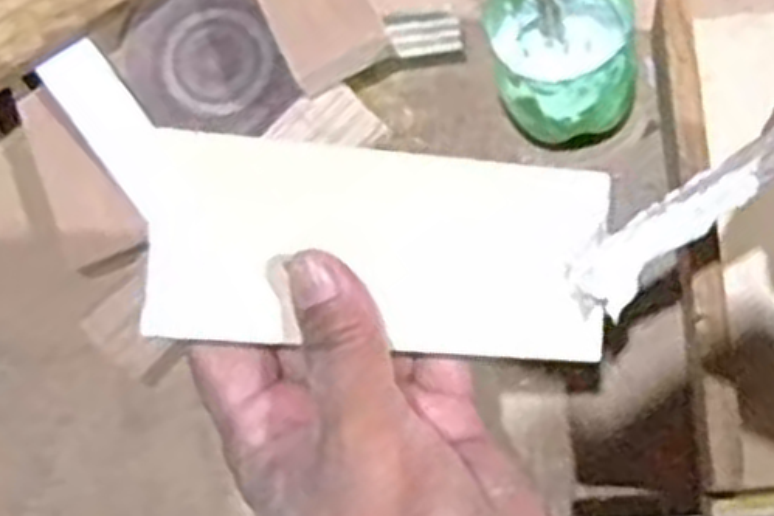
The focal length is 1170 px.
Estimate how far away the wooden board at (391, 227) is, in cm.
33.4
